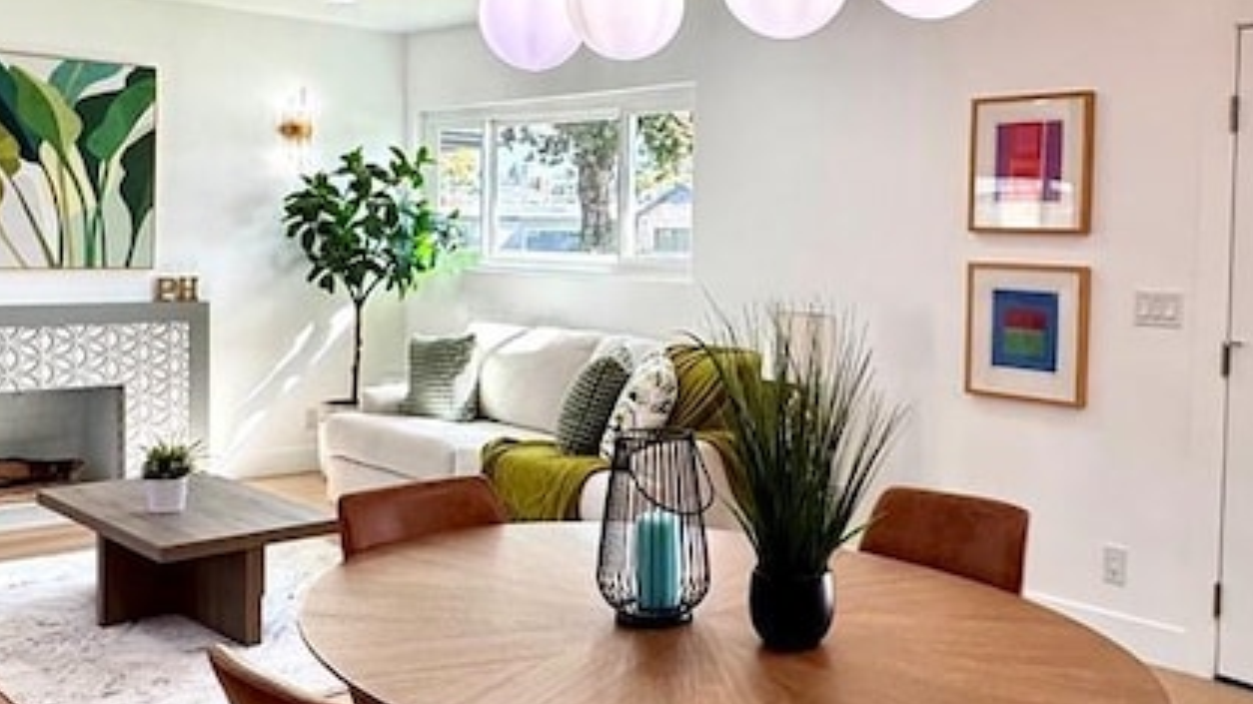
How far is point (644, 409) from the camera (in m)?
4.906
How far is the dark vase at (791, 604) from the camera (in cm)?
185.0
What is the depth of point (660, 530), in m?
1.975
